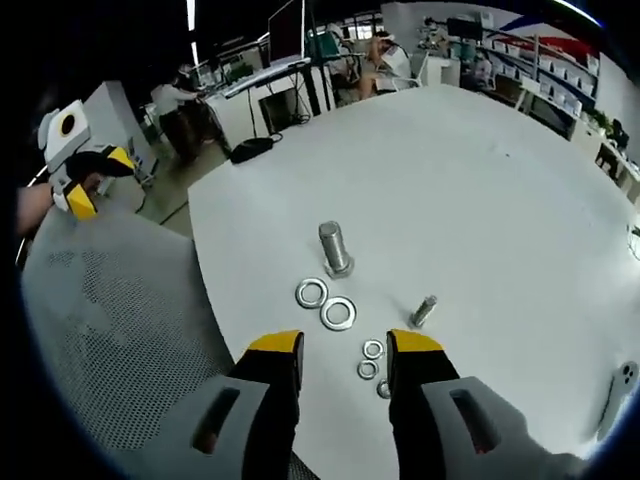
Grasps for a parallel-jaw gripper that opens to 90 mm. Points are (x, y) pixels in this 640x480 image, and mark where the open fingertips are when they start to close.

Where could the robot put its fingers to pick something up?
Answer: [[313, 263], [354, 235]]

